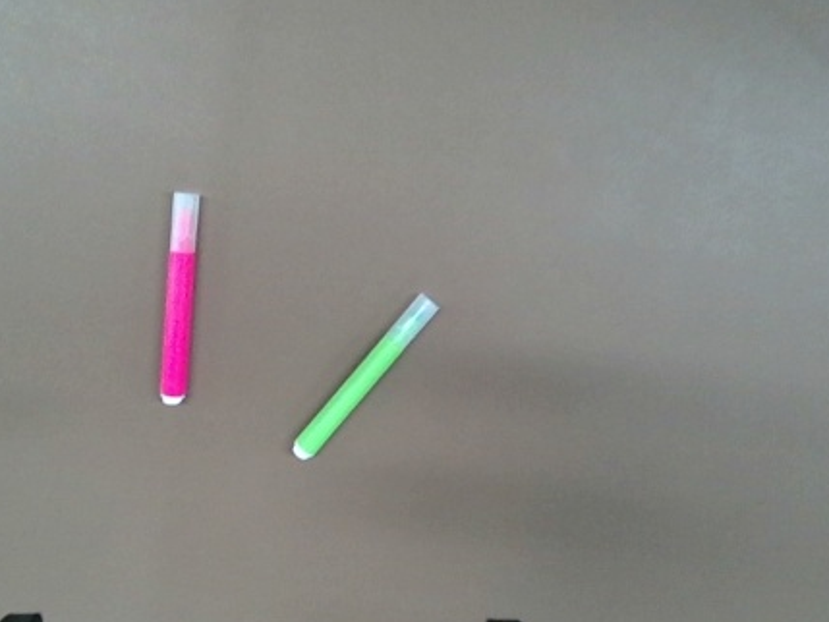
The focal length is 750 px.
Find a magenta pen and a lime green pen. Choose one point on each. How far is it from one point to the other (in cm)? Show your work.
Magenta pen: at (180, 300), depth: about 46.3 cm
Lime green pen: at (366, 377), depth: about 47.9 cm
Gap in the image plane: about 12.5 cm
Depth gap = 47.9 - 46.3 = 1.6 cm
Total distance = sqrt(gap in the image plane^2 + depth gap^2) = sqrt(12.5^2 + 1.6^2) = 12.6 cm
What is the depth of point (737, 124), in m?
0.458
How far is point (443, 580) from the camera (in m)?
0.528
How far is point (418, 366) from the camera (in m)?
0.488
